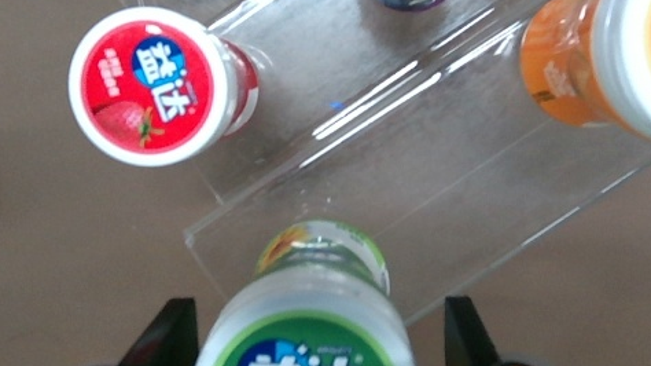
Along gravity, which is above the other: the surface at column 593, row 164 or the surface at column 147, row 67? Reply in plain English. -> Of the surface at column 593, row 164 and the surface at column 147, row 67, the surface at column 147, row 67 is higher.
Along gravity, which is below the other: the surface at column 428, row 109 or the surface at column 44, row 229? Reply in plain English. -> Of the surface at column 428, row 109 and the surface at column 44, row 229, the surface at column 44, row 229 is lower.
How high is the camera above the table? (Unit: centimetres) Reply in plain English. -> The camera is 35.1 cm above the table.
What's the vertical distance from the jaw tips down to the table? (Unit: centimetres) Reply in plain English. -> The tool tip's height over the table is 19.9 cm.
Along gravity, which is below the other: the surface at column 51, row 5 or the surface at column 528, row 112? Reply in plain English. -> Of the surface at column 51, row 5 and the surface at column 528, row 112, the surface at column 51, row 5 is lower.
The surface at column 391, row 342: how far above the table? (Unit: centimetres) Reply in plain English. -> Relative to the table, the height of the surface at column 391, row 342 is 23.2 cm.
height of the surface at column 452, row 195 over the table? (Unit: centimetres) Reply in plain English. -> The surface at column 452, row 195 is 14.7 cm above the table.
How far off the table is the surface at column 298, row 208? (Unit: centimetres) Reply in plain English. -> Relative to the table, the height of the surface at column 298, row 208 is 14.6 cm.
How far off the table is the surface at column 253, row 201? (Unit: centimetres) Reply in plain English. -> Measured up from the table, the surface at column 253, row 201 is at 14.8 cm.
